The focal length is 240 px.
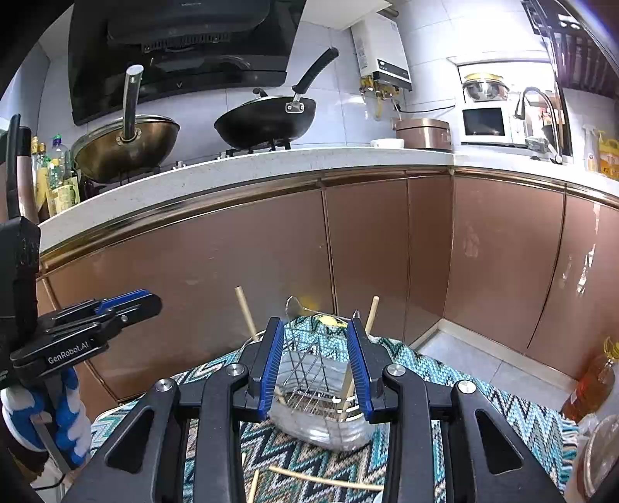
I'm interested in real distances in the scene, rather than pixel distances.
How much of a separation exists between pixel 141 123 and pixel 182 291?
1.284 feet

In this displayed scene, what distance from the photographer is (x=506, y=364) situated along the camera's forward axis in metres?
0.701

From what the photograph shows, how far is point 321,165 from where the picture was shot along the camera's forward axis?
17.10 inches

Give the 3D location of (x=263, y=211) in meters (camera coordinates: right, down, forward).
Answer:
(-0.091, -0.092, 0.406)

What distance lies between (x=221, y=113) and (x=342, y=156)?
0.655 m

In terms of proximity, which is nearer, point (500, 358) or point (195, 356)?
point (195, 356)

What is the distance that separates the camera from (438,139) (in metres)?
1.006

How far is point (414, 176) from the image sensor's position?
615mm

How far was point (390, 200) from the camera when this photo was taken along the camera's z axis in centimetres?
57.8

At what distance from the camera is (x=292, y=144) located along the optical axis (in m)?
0.972

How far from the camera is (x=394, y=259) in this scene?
647 mm

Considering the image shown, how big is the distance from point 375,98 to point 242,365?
1504mm

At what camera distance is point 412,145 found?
3.548 ft

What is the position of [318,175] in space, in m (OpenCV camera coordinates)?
(0.007, -0.172, 0.446)

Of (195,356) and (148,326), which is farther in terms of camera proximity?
(195,356)

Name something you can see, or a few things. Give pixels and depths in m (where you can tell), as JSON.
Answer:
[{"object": "glass lid", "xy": [598, 453]}, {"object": "white counter", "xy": [271, 163], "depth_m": 0.380}, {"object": "metal spoon", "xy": [296, 306], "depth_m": 0.501}, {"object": "wire rack", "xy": [313, 383]}, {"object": "zigzag-patterned mat", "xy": [445, 372], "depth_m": 0.307}]

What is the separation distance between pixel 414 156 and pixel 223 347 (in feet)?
2.208

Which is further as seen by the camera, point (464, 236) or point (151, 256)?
point (464, 236)
